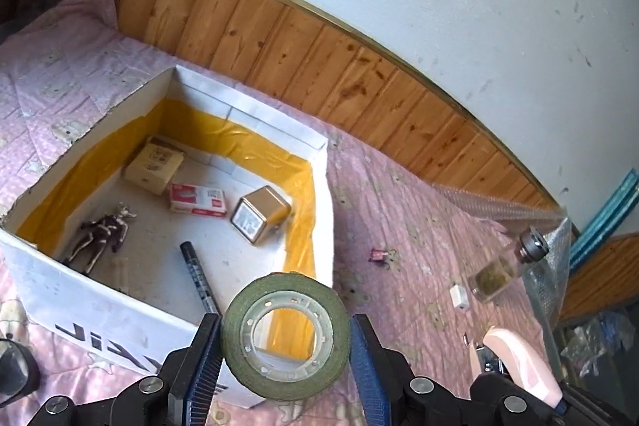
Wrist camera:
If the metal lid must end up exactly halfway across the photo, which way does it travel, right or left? Left
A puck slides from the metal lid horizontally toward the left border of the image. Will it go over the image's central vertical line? Yes
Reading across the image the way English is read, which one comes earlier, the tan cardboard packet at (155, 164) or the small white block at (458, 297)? The tan cardboard packet
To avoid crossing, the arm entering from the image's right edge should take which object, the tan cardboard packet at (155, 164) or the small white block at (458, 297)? The small white block
